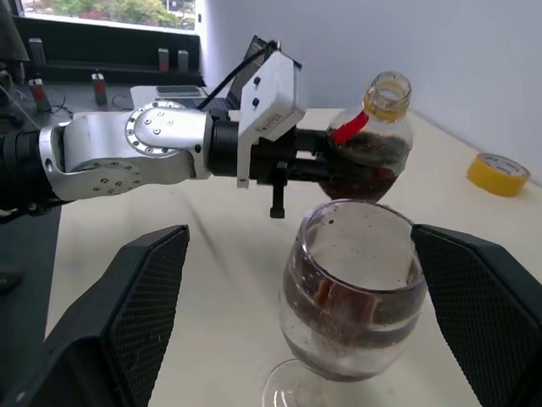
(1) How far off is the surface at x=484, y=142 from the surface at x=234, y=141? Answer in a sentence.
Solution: The distance is about 64.0 centimetres.
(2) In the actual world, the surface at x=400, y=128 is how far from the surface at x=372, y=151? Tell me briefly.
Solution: Roughly 2.5 centimetres in a straight line.
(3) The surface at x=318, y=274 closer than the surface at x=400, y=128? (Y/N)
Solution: Y
